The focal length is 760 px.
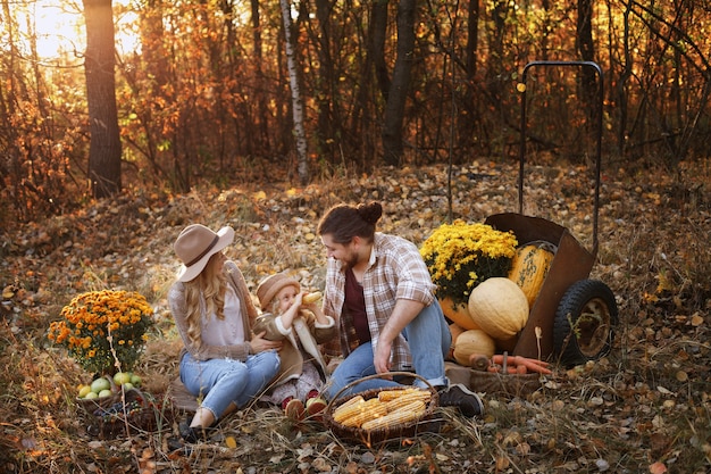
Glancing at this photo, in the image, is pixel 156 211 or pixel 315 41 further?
pixel 315 41

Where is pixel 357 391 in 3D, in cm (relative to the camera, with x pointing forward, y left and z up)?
(422, -1, -85)

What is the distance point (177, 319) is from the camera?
444 cm

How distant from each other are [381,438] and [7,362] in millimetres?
3023

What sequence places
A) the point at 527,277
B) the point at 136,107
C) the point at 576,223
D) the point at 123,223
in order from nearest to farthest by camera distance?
the point at 527,277
the point at 576,223
the point at 123,223
the point at 136,107

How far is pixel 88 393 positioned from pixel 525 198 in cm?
535

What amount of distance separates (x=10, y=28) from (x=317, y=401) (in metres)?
8.07

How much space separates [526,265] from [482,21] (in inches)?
316

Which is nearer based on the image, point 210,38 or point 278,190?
point 278,190

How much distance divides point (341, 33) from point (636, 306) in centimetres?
763

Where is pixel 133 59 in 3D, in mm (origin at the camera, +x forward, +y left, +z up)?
(11648, 3384, 2701)

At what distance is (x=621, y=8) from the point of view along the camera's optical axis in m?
10.7

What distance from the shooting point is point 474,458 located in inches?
143

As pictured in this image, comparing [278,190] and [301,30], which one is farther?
[301,30]

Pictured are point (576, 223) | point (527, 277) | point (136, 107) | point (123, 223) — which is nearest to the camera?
point (527, 277)

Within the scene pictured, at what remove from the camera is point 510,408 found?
414 centimetres

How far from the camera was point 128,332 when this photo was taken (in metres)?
4.56

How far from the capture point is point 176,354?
539cm

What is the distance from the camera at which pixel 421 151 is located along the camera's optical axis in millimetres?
11242

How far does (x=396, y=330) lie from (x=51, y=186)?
7730 mm

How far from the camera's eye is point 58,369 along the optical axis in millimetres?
4977

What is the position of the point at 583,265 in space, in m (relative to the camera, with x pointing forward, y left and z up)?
(4.84, -1.44, -0.18)

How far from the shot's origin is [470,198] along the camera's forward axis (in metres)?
8.63
